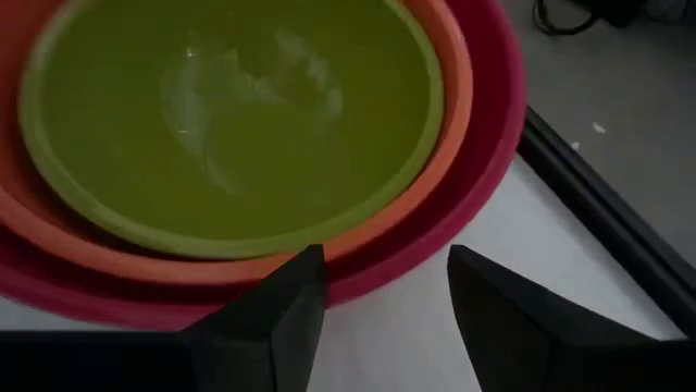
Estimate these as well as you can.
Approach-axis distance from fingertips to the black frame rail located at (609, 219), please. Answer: Close to 5.1 in.
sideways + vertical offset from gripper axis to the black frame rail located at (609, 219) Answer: The in-plane displacement from the gripper axis to the black frame rail located at (609, 219) amounts to 6.7 in to the right and 1.8 in down.
